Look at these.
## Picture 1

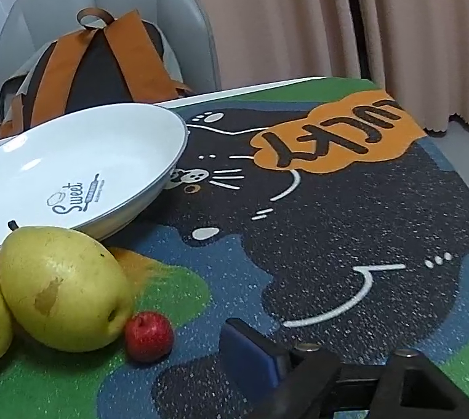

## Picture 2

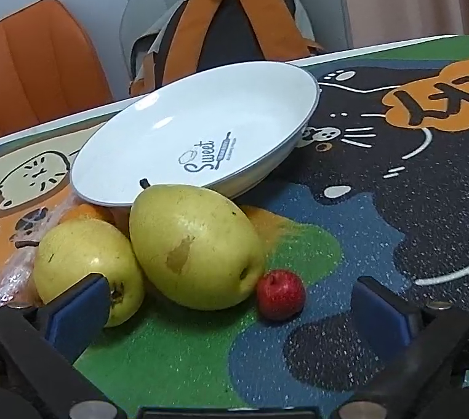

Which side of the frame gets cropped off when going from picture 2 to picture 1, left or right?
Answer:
Left.
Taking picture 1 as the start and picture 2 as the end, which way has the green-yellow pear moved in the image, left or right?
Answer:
Right.
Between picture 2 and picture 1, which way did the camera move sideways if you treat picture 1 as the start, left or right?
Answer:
Left.
